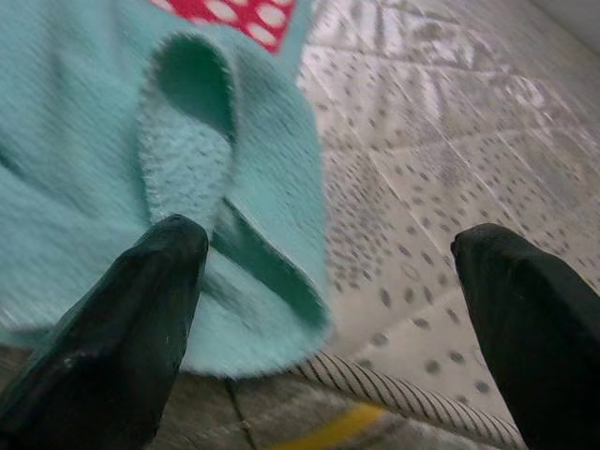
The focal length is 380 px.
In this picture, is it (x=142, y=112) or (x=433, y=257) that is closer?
(x=142, y=112)

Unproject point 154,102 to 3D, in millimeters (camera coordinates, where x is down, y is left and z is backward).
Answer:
(-32, 39, -100)

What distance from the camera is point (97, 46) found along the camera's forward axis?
13.2cm

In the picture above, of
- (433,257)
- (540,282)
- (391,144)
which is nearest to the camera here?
(540,282)

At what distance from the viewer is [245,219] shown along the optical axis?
0.12 meters

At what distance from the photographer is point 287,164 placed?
0.14 metres

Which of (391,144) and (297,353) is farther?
(391,144)

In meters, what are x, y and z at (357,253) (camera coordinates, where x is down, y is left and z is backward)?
(0.015, -0.026, -0.179)

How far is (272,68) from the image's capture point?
130mm

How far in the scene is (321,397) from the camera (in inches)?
5.16

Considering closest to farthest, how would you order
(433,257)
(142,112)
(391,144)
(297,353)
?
(142,112)
(297,353)
(433,257)
(391,144)

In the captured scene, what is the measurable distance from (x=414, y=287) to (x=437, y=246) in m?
0.04

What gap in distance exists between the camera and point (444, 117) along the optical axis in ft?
1.09

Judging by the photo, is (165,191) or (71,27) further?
(71,27)

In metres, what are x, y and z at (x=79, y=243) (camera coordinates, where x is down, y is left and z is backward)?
(0.005, 0.054, -0.090)

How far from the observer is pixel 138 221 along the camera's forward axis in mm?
102

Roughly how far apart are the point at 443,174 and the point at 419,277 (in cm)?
10.8

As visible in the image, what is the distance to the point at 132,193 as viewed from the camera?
0.10m

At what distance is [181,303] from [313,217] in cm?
7.1

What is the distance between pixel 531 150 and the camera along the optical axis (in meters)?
0.39

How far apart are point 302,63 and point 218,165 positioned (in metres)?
0.17

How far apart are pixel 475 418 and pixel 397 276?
0.07 metres

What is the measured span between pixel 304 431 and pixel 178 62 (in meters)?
0.12
